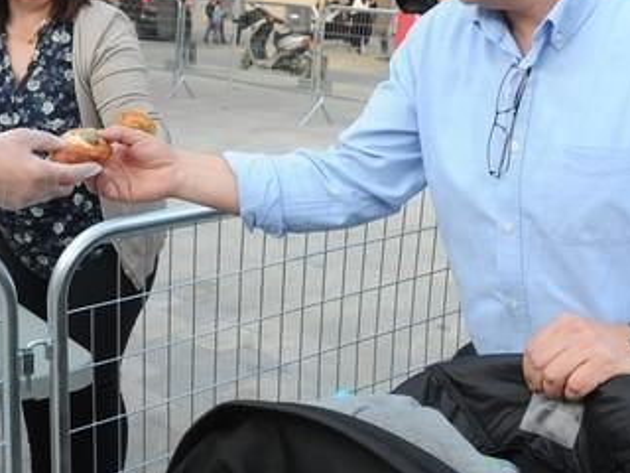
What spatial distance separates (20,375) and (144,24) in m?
12.9

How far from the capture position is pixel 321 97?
36.7 ft

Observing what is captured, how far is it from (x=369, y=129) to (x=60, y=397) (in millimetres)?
785

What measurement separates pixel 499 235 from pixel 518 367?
0.28 meters

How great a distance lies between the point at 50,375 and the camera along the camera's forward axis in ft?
6.65

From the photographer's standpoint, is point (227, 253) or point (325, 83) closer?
point (227, 253)

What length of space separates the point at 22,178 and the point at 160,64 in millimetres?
12858

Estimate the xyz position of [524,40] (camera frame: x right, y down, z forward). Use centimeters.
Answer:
(34, -32, 173)

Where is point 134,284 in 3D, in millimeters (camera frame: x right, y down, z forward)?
(-444, 119, 2521)

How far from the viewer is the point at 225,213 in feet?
6.71

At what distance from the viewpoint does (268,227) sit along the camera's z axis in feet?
6.54

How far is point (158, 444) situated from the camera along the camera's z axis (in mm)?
3504

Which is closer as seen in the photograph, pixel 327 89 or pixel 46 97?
pixel 46 97

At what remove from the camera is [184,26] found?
12.8 metres

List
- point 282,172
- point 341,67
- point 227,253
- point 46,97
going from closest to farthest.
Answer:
point 282,172 < point 46,97 < point 227,253 < point 341,67

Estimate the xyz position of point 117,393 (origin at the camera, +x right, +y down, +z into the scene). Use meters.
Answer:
(-0.50, 0.39, 2.59)

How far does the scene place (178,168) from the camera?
2.06 m

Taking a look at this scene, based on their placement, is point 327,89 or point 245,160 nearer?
point 245,160

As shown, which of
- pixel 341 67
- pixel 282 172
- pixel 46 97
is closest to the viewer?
pixel 282 172

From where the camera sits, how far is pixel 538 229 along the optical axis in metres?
1.66

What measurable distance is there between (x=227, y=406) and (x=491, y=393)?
14.6 inches

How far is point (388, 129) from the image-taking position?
6.54ft

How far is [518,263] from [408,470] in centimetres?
62
